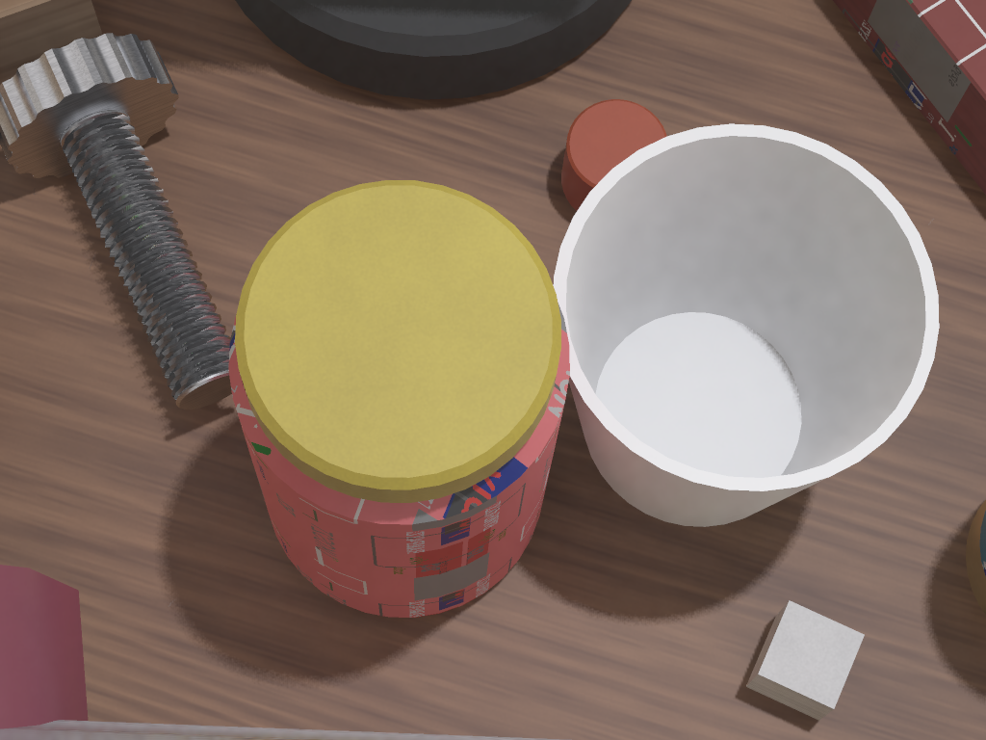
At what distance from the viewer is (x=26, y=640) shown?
35.6cm

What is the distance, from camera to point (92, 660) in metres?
0.533

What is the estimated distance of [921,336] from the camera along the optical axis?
0.470m

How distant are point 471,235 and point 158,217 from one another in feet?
0.441

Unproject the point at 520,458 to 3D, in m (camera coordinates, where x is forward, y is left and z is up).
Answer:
(0.435, -0.006, -0.018)

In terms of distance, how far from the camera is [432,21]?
55.0cm

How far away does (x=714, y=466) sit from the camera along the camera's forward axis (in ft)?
1.800

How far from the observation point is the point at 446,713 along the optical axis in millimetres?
531

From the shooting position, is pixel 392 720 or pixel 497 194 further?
pixel 497 194

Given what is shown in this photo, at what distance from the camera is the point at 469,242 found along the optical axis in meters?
0.430

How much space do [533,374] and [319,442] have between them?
0.045 metres

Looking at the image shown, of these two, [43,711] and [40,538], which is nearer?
[43,711]

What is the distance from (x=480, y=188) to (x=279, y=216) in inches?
2.18

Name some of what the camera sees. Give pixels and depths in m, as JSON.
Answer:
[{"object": "bolt", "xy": [100, 141], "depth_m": 0.539}, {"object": "cube", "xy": [805, 660], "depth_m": 0.518}]

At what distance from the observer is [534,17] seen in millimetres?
552

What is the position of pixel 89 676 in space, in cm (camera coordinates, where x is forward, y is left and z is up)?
(53.1, 10.3, -7.8)

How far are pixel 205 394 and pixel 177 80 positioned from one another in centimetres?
10.2

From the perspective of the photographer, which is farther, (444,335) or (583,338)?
(583,338)
